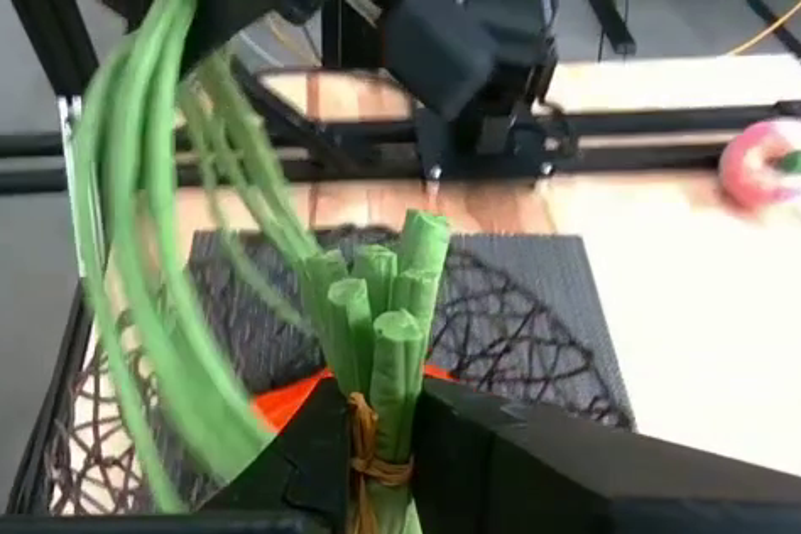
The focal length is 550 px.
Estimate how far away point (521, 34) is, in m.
0.41
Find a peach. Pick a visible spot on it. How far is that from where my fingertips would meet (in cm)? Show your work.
Where the fingertips would meet: at (373, 397), depth ≈ 10.9 cm
Peach: at (759, 186), depth ≈ 48.6 cm
Ahead = object depth − fingertip depth = 48.6 − 10.9 = 37.7 cm
Right of the fingertips ≈ 38.4 cm
Down from the fingertips ≈ -12.4 cm
Total distance = √(ahead² + right² + down²) = √(37.7² + 38.4² + (-12.4)²) = 55.2 cm
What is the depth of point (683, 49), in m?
2.11
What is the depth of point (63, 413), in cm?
41.8
